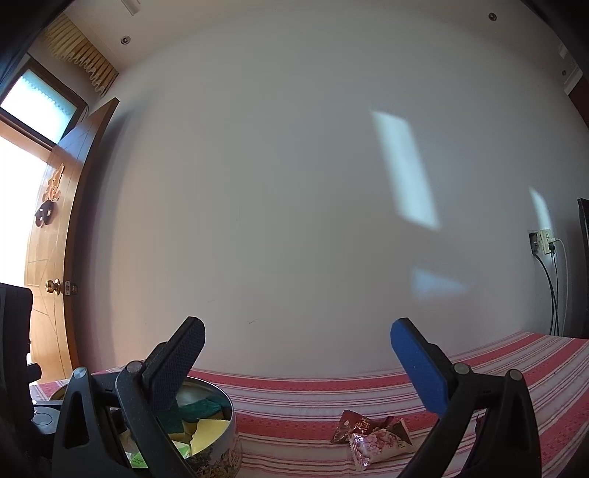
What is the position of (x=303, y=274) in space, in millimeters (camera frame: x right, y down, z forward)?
(13, 47, 529)

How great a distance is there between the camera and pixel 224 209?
586mm

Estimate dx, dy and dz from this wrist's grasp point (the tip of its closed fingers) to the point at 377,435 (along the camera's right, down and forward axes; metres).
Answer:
(0.089, 0.168, 0.054)

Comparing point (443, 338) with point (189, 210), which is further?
point (189, 210)

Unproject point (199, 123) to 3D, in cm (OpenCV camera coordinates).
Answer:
(-35.3, -47.2, 66.4)

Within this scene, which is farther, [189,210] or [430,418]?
[189,210]

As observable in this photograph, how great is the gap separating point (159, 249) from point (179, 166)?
280 millimetres

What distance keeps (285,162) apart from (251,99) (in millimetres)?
328

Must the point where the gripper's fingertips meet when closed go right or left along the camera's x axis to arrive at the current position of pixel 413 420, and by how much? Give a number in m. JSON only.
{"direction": "right", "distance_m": 0.162}

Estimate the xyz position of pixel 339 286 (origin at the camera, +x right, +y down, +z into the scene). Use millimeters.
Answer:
(96, 74, 513)

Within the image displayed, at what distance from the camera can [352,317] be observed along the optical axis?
498 millimetres

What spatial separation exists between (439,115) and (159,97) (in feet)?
3.98

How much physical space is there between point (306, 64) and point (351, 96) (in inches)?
10.58

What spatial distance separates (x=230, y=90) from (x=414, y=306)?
94.2 centimetres

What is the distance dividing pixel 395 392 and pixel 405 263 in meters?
0.30

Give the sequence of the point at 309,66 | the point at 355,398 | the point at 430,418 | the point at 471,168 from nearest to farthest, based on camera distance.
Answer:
the point at 430,418 < the point at 355,398 < the point at 471,168 < the point at 309,66

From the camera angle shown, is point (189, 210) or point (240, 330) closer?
point (240, 330)

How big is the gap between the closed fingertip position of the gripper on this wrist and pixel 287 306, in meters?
0.40

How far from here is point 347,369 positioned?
0.48 meters

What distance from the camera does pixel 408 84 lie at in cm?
58.8

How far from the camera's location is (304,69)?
2.137 feet

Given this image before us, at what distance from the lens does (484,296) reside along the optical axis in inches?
17.86

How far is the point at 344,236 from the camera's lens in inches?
20.89

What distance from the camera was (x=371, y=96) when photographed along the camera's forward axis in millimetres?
593

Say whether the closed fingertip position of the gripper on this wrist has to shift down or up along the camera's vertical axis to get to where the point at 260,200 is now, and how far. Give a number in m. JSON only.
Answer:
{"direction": "up", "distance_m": 0.176}

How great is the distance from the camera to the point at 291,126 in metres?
0.60

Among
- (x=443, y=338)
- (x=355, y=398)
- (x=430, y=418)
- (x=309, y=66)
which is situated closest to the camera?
(x=430, y=418)
